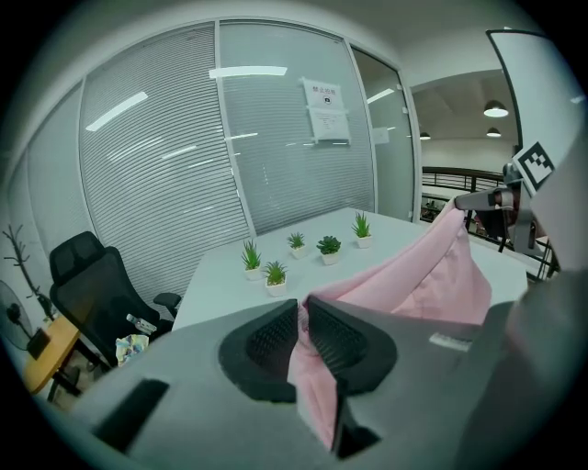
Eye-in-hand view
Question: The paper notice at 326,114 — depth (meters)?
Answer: 0.779

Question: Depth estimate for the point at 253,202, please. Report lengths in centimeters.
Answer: 79.8

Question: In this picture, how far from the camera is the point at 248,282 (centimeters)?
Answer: 42.3

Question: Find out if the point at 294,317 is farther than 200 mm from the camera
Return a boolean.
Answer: False

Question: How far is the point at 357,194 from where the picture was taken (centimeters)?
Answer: 109.1

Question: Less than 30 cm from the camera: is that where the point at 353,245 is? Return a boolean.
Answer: False

